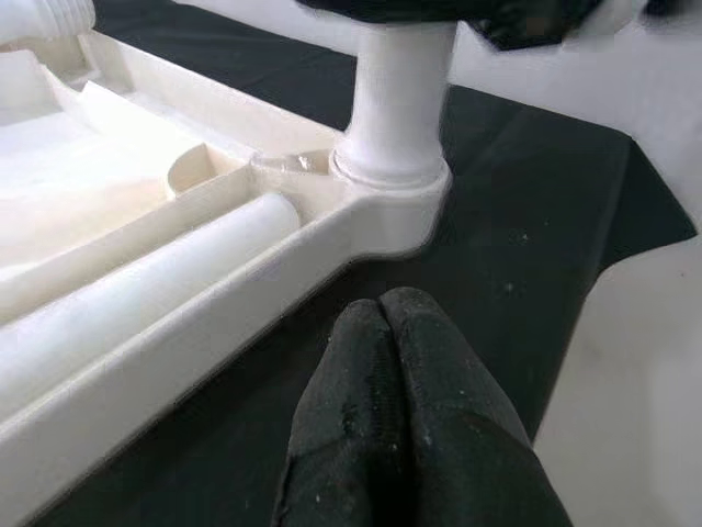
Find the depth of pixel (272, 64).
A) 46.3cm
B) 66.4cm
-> A)
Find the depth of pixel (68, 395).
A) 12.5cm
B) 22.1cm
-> A)
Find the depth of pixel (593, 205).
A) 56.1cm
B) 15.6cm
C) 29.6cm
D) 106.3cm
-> C)
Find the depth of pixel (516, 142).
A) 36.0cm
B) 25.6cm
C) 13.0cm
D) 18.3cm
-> A)
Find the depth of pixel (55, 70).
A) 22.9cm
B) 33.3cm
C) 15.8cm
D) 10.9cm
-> B)
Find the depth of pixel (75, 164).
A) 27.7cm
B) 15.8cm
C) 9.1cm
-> A)
